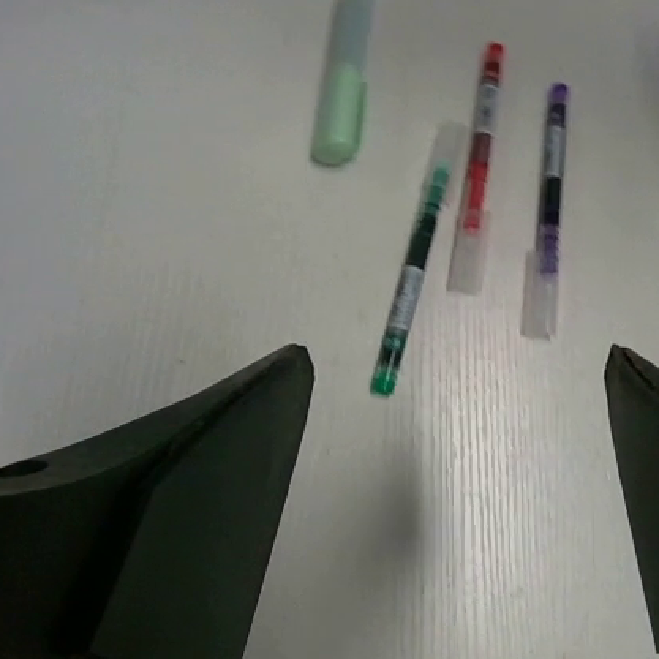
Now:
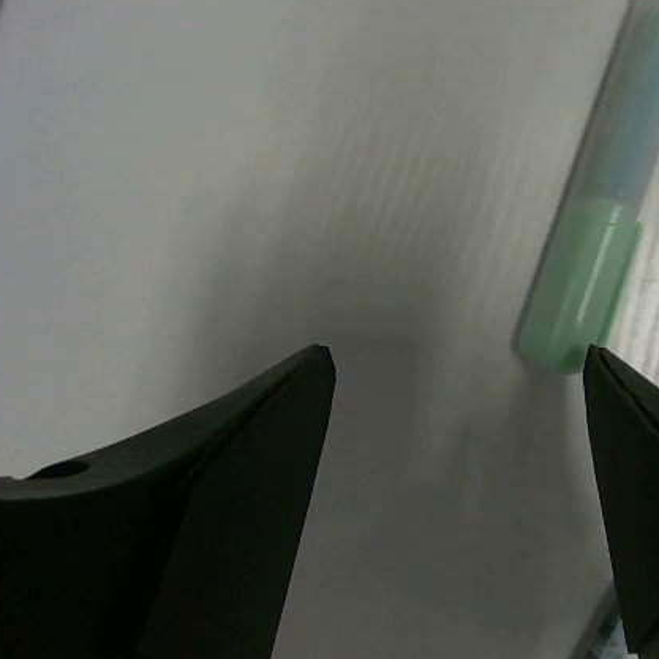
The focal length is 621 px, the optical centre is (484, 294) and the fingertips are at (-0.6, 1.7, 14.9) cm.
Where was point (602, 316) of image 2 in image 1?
[354, 130]
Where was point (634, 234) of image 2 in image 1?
[363, 87]
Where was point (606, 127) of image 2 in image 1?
[338, 37]
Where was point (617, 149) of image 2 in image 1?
[346, 44]
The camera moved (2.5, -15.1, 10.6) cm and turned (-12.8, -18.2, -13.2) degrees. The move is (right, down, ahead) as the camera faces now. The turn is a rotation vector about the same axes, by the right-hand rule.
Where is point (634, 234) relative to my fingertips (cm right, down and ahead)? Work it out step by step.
In image 1: (363, 87)
Lens distortion: small
Corrected for the turn = (363, 87) rotated by (12.8, 18.2, 13.2) degrees = (633, -84)
Disparity in y = -84 - 234 = -318 px
Pixels from centre = -84 - 294 = -378 px
Depth = (focal length × move down - pixels from centre × move ahead) / disparity = (621 × (-15.1) - (-378) × 10.6) / (-318) = (-9377.1 - (-4006.8)) / (-318) = -5370.3 / (-318) = 16.9 cm
Right of the camera = (x - centre x) × depth / focal length = (634 - 484) × 16.9 / 621 = 4.1 cm
Down from the camera = (y - centre y) × depth / focal length = (234 - 294) × 16.9 / 621 = -1.6 cm
From the fingertips = (right, down, depth) - fingertips = (4.1, -1.6, 16.9) - (-0.6, 1.7, 14.9) = (4.7, -3.3, 2.0) cm
Between the fingers? no
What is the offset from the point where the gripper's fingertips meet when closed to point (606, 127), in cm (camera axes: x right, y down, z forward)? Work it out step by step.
In image 1: (338, 37)
Lens distortion: small
Corrected for the turn = (338, 37) rotated by (12.8, 18.2, 13.2) degrees = (619, -149)
Disparity in y = -149 - 127 = -276 px
Pixels from centre = -149 - 294 = -443 px
Depth = (focal length × move down - pixels from centre × move ahead) / disparity = (621 × (-15.1) - (-443) × 10.6) / (-276) = (-9377.1 - (-4695.8)) / (-276) = -4681.3 / (-276) = 17.0 cm
Right of the camera = (x - centre x) × depth / focal length = (606 - 484) × 17.0 / 621 = 3.3 cm
Down from the camera = (y - centre y) × depth / focal length = (127 - 294) × 17.0 / 621 = -4.6 cm
From the fingertips = (right, down, depth) - fingertips = (3.3, -4.6, 17.0) - (-0.6, 1.7, 14.9) = (3.9, -6.3, 2.1) cm
Between the fingers? no
